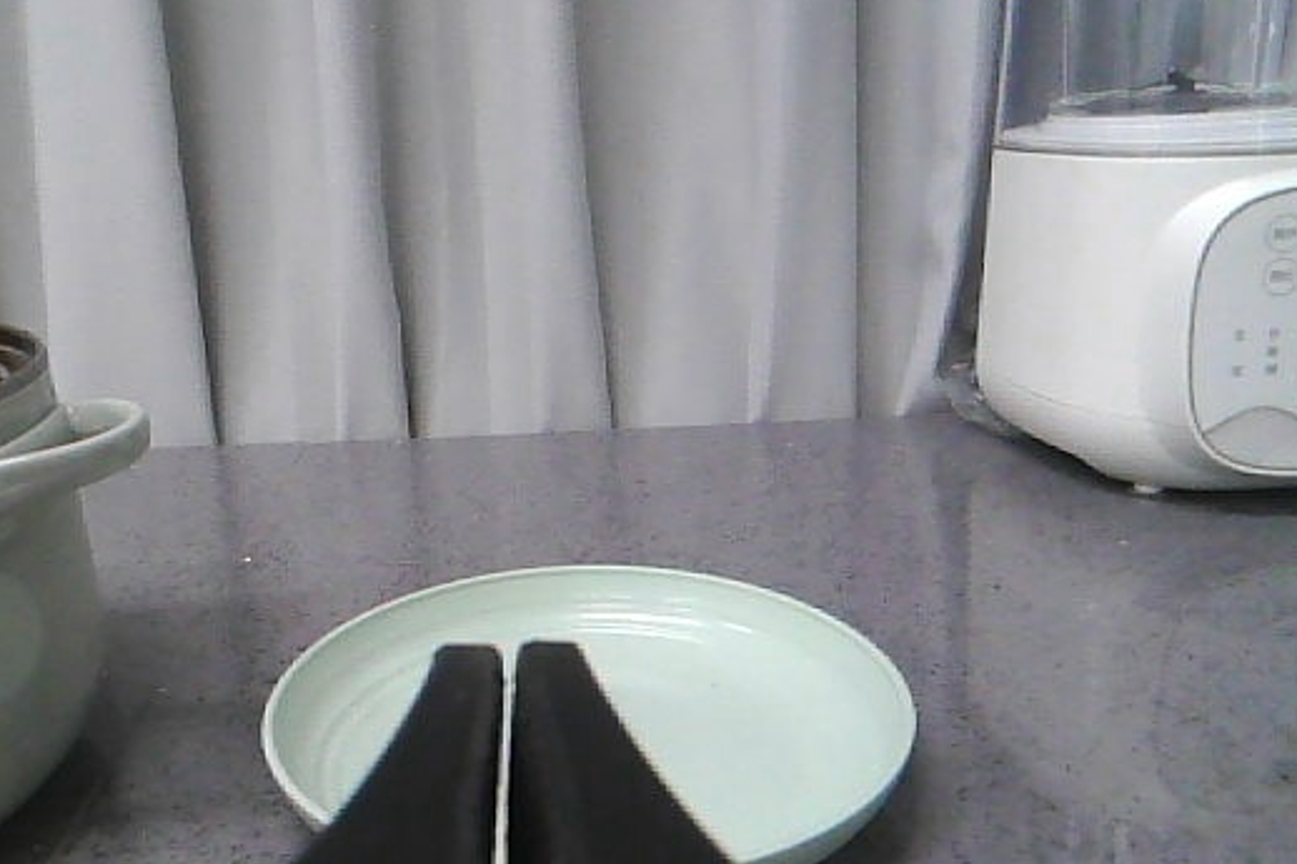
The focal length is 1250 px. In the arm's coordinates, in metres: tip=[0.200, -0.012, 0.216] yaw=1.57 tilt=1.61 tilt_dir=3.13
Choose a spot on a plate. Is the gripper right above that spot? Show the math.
Plate: at (764, 707)
Spot straight below the gripper: below the image
Error right in the image ≈ 0.078 m
Error up in the image ≈ 0.250 m
Image right, in the arm's axes = (cos(yaw), sin(yaw)) = (cos(1.57), sin(1.57)) = (0.001, 1.000)
Image up, in the arm's axes = (-sin(yaw), cos(yaw)) = (-1.000, 0.001)
Move = error right × image right + error up × image up = 0.078 × (0.001, 1.000) + 0.250 × (-1.000, 0.001) = (-0.250, 0.078) m
New position = tip + move = (0.200, -0.012) + (-0.250, 0.078) = (-0.050, 0.066) m
Length of the move = √((-0.250)² + 0.078²) = 0.262 m
Lined up (within 0.02 m)? 0.262 ≥ 0.02, so no
